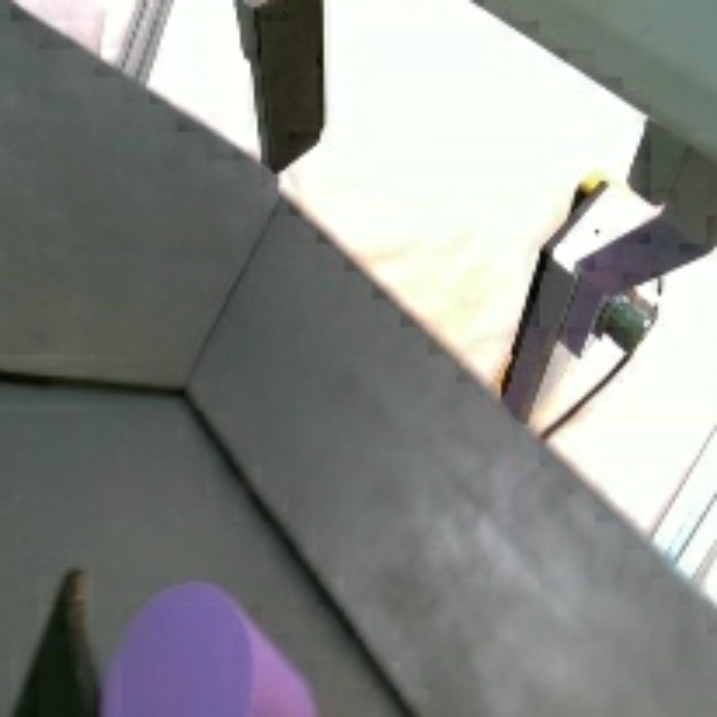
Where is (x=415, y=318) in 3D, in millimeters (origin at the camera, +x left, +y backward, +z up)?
(-57, -537, 29)

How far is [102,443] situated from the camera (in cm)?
38.5

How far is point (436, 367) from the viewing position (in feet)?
1.652

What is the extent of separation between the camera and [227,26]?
2.733 feet

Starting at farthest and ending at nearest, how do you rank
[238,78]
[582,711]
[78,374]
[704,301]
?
[238,78]
[704,301]
[78,374]
[582,711]

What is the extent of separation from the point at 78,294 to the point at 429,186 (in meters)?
0.374

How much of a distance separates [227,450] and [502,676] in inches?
9.87

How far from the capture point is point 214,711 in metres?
0.165

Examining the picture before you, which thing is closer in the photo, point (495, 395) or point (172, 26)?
point (495, 395)

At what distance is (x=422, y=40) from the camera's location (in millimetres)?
637

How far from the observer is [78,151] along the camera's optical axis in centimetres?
42.4

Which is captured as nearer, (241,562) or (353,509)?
(241,562)

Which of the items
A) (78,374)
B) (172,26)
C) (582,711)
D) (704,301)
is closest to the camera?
(582,711)

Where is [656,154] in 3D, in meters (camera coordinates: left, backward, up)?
(-0.050, -0.090, 0.025)

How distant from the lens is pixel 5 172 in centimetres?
37.7

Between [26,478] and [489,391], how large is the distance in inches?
14.13

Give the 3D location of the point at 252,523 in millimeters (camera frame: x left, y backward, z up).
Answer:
(82, -423, -96)

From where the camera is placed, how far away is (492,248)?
0.583 metres

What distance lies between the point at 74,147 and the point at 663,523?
533mm

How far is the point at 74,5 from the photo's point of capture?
0.884 meters

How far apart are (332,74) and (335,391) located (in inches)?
14.09

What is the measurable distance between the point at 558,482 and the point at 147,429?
332 mm

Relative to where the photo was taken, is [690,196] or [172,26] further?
[172,26]
